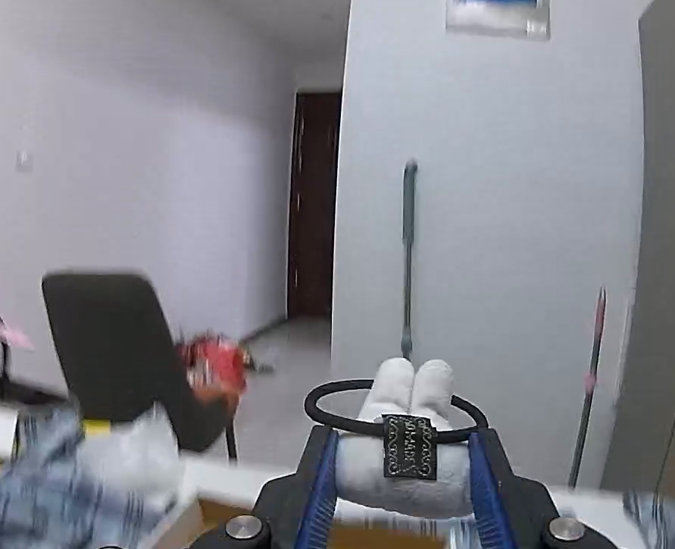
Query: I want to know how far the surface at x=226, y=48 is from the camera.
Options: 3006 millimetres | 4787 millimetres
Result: 3006 millimetres
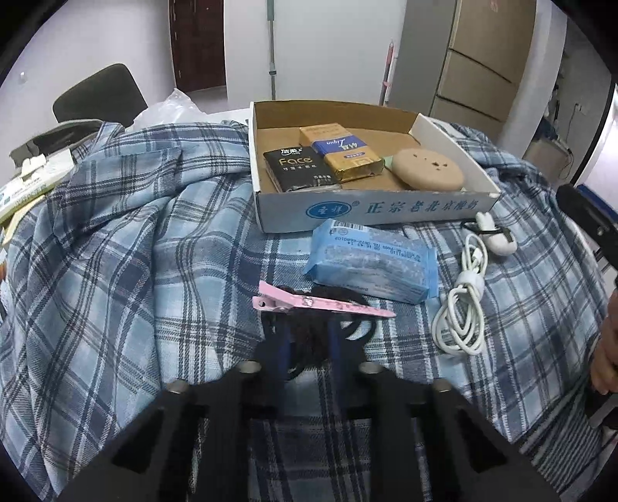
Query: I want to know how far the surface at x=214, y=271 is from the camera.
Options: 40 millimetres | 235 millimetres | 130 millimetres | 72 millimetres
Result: 130 millimetres
